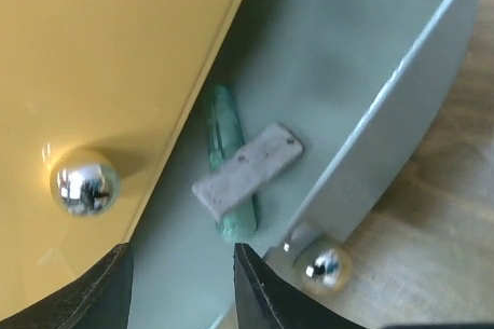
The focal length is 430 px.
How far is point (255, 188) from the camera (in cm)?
20.4
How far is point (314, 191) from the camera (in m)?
0.132
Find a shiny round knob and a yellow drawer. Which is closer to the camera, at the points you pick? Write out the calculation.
Shiny round knob: at (85, 184), depth ~ 13.7 cm
Yellow drawer: at (95, 35), depth ~ 11.7 cm
Depths: 11.7 < 13.7
Answer: yellow drawer
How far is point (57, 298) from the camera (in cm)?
9.7
